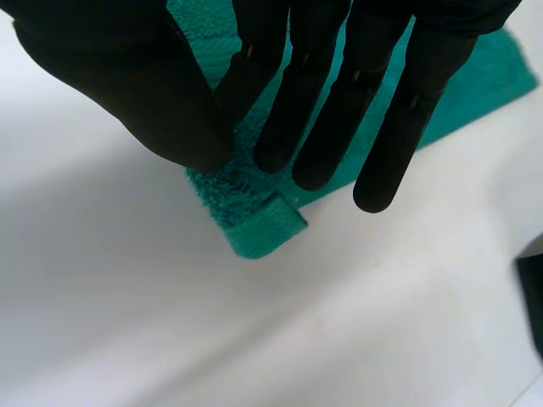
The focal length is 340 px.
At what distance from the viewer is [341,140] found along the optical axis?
0.129m

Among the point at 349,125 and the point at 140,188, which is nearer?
the point at 349,125

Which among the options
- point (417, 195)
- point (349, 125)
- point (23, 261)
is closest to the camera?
point (349, 125)

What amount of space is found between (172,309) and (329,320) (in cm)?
10.2

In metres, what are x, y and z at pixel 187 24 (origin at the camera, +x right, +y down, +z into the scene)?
(-0.050, -0.110, 0.206)

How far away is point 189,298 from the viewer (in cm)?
20.4

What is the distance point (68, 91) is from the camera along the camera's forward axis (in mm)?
193

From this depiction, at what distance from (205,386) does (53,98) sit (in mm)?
193

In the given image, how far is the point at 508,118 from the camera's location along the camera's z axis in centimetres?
29.5

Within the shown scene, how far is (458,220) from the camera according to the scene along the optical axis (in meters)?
0.252

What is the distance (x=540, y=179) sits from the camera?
0.295 m

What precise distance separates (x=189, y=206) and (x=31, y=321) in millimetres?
108

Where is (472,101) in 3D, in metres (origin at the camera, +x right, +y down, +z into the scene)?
(0.173, -0.085, 0.281)

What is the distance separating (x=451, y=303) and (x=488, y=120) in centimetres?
15.8

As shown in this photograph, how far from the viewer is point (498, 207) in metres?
0.269

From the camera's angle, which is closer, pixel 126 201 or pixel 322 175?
pixel 322 175

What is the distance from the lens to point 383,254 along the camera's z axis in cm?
23.3

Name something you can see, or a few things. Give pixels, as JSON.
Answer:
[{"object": "towel", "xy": [255, 220]}]
